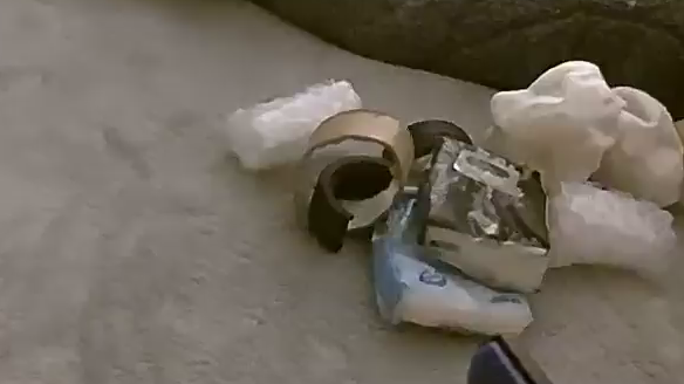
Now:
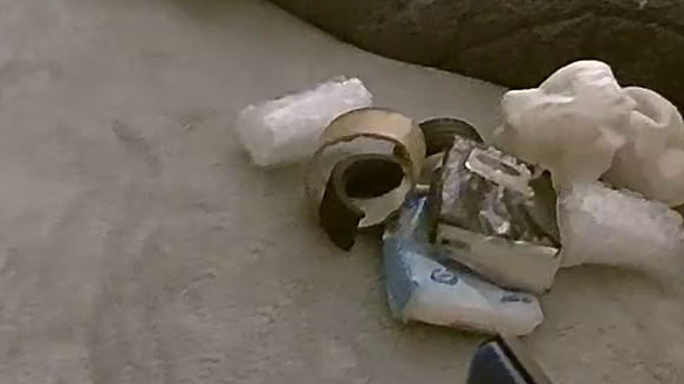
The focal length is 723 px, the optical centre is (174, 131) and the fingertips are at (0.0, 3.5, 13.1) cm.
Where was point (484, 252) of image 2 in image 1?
[473, 253]
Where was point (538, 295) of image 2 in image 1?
[527, 295]
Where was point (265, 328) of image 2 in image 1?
[254, 330]
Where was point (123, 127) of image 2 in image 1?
[113, 131]
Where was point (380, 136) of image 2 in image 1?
[368, 138]
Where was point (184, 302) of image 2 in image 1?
[173, 306]
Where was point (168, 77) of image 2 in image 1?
[157, 81]
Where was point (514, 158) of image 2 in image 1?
[503, 159]
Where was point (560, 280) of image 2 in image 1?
[549, 280]
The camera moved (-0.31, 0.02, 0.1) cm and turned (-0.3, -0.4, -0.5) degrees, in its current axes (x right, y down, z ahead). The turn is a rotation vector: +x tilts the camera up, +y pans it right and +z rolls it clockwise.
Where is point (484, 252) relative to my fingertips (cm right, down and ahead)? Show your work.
Match in image 1: (473, 253)
Lens distortion: too large to triangulate
Estimated depth: about 24.9 cm
Right of the camera: about 11.5 cm
Down from the camera: about 4.5 cm
From the fingertips = (right, down, depth) - fingertips = (11.5, 4.5, 24.9) - (0.0, 3.5, 13.1) = (11.5, 1.0, 11.8) cm
Would the fingertips close on that exact spot? no
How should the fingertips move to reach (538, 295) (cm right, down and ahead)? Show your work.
Match in image 1: (527, 295)
Lens distortion: too large to triangulate
Estimated depth: about 24.8 cm
Right of the camera: about 14.0 cm
Down from the camera: about 6.3 cm
From the fingertips = (right, down, depth) - fingertips = (14.0, 6.3, 24.8) - (0.0, 3.5, 13.1) = (14.0, 2.8, 11.7) cm
Would the fingertips close on that exact spot? no
